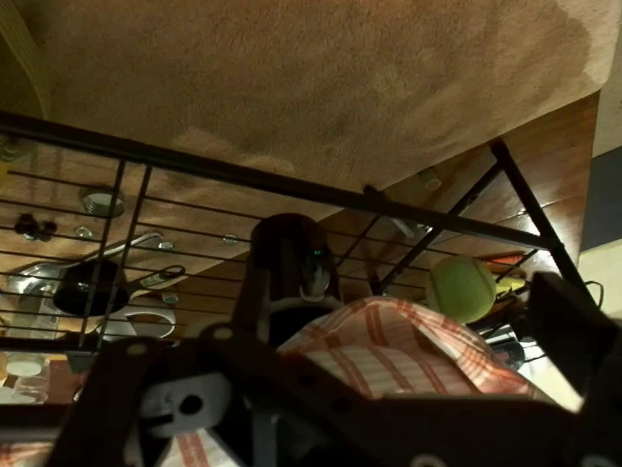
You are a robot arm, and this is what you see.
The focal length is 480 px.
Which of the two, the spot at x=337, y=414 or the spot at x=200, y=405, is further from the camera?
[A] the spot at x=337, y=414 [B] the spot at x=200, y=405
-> [B] the spot at x=200, y=405
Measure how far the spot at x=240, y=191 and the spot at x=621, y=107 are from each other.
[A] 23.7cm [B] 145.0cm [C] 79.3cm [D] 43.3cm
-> [B] 145.0cm
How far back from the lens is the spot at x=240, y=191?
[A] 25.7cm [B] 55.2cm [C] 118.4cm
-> [B] 55.2cm
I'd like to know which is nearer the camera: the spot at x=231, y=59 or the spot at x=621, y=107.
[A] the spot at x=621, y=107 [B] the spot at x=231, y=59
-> [B] the spot at x=231, y=59
